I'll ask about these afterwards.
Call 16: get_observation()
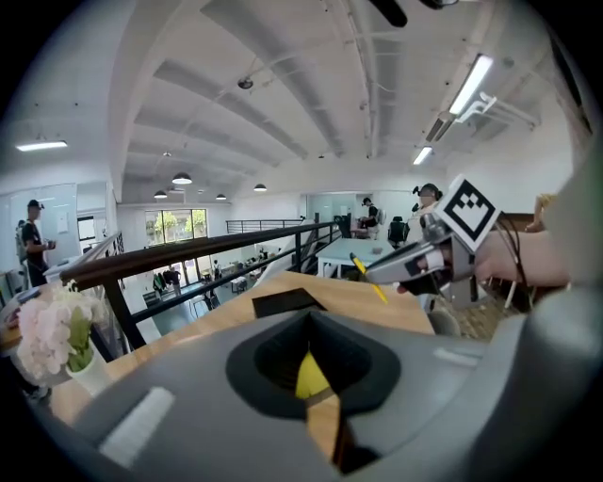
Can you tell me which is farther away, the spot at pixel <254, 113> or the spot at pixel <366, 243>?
spot at pixel <254, 113>

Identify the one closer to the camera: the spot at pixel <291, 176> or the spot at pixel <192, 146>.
spot at pixel <192, 146>

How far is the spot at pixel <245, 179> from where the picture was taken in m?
6.88

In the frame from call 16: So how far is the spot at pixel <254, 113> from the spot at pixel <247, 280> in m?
7.32

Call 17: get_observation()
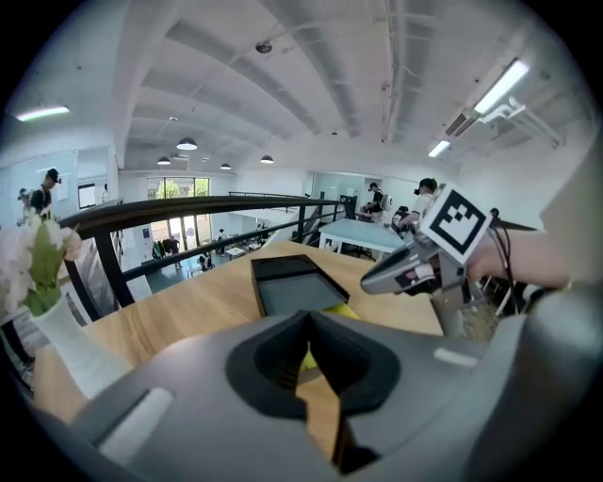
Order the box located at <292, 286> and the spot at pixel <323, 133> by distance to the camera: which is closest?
box located at <292, 286>

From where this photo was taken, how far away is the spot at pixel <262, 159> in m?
4.86

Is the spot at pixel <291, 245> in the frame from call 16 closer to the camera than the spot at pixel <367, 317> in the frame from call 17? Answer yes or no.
No

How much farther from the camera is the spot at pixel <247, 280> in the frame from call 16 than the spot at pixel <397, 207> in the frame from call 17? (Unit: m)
2.59

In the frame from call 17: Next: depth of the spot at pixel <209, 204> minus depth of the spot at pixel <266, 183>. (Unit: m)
-6.07

